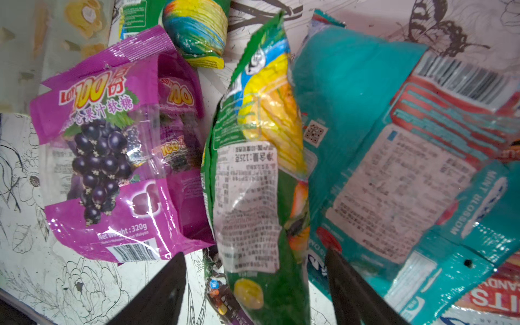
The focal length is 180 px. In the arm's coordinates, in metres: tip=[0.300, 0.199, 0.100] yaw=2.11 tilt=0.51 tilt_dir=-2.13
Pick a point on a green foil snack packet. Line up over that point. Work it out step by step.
Green foil snack packet: at (253, 183)
Spot straight below the gripper: (253, 262)
Error right in the picture ≈ 0.003 m
Error up in the picture ≈ 0.039 m
Picture right, in the arm's axes = (cos(yaw), sin(yaw)) = (cos(2.11), sin(2.11)) = (-0.513, 0.858)
Picture up, in the arm's axes = (-sin(yaw), cos(yaw)) = (-0.858, -0.513)
Move = error right × picture right + error up × picture up = 0.003 × (-0.513, 0.858) + 0.039 × (-0.858, -0.513) = (-0.035, -0.017) m
Goal = tip + move = (0.300, 0.199) + (-0.035, -0.017) = (0.265, 0.182) m
Distance to move = √((-0.035)² + (-0.017)²) = 0.039 m
Lined up before moving (within 0.02 m)? 0.039 ≥ 0.02, so no
